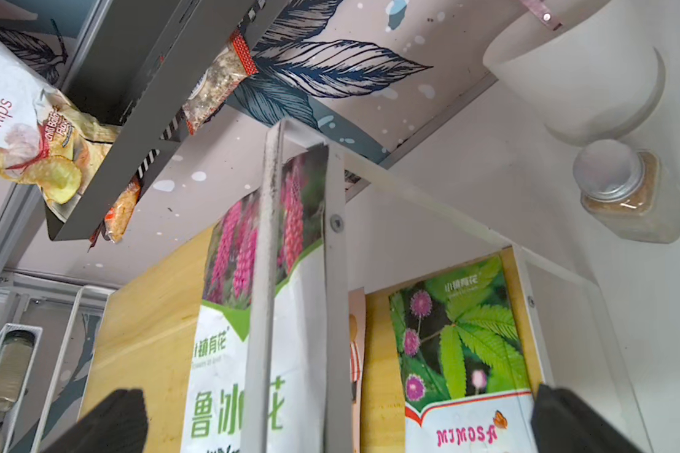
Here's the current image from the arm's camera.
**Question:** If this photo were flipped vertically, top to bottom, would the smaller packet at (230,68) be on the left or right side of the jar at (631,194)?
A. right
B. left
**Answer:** B.

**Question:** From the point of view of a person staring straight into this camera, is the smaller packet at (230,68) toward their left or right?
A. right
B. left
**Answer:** A.

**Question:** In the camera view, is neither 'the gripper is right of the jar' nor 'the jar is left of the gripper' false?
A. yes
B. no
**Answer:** B.

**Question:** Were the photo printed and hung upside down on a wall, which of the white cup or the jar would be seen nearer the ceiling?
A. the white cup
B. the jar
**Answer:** B.

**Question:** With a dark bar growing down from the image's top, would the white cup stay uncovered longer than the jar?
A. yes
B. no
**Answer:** B.

